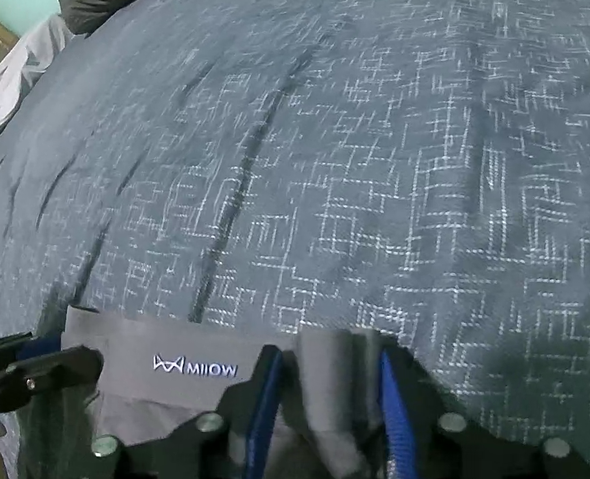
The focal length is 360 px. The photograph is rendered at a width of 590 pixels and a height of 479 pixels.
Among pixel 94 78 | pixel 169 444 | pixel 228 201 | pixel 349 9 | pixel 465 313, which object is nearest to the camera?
pixel 169 444

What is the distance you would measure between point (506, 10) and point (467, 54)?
0.07 meters

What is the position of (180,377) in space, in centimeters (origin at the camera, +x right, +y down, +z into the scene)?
(-4.9, 5.7, 13.6)

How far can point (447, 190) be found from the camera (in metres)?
0.13

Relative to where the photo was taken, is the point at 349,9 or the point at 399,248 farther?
the point at 349,9

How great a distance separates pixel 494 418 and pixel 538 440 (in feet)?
0.06

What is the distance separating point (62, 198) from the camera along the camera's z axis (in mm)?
282

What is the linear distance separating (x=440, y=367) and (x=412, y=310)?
2.2 cm

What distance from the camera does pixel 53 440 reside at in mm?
161

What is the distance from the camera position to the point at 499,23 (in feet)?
0.54

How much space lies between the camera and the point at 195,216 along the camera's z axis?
181mm

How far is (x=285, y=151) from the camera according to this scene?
0.18 metres

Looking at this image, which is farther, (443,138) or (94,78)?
(94,78)

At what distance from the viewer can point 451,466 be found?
5.7 centimetres

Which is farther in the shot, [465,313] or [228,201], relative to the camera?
[228,201]

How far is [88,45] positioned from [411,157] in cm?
88.6

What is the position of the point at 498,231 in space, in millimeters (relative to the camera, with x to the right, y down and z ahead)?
(73, -4, 113)

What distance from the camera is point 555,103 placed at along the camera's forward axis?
0.412 ft

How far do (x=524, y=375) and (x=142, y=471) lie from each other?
0.11 metres

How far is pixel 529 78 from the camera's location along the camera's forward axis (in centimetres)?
13.8

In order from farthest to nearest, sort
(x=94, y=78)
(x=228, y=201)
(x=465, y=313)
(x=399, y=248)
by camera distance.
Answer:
1. (x=94, y=78)
2. (x=228, y=201)
3. (x=399, y=248)
4. (x=465, y=313)

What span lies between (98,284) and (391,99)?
0.20m

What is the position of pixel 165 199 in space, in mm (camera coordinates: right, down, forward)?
(-78, -25, 201)
